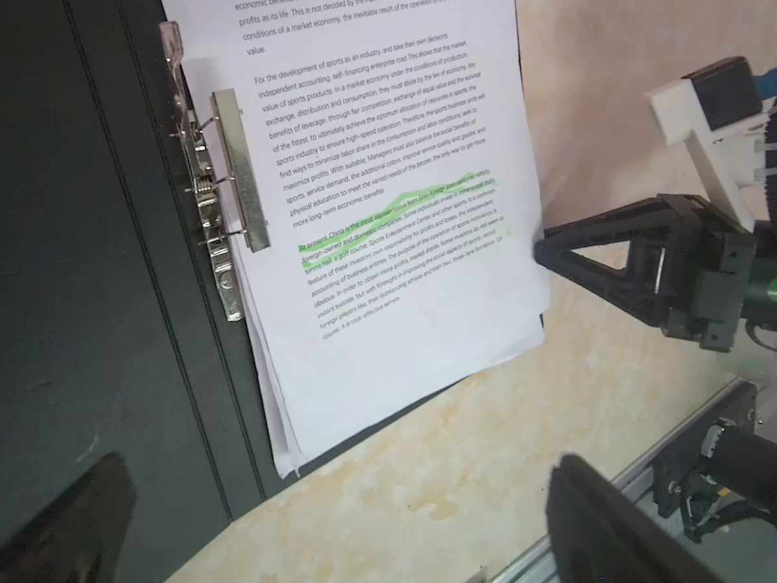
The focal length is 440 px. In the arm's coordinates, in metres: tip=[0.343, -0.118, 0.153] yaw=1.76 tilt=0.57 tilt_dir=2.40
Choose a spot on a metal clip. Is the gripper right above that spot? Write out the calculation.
Metal clip: pixel (239, 166)
Spot straight below the gripper: (204, 300)
Offset right in the picture ≈ 0.018 m
Offset up in the picture ≈ 0.062 m
Picture right, in the arm's axes = (cos(yaw), sin(yaw)) = (cos(1.76), sin(1.76)) = (-0.188, 0.982)
Picture up, in the arm's axes = (-sin(yaw), cos(yaw)) = (-0.982, -0.188)
Move = offset right × picture right + offset up × picture up = 0.018 × (-0.188, 0.982) + 0.062 × (-0.982, -0.188) = (-0.064, 0.006) m
Goal = tip + move = (0.343, -0.118) + (-0.064, 0.006) = (0.279, -0.112) m
Distance to move = √((-0.064)² + 0.006²) = 0.064 m
Lined up (within 0.02 m)? 0.064 ≥ 0.02, so no
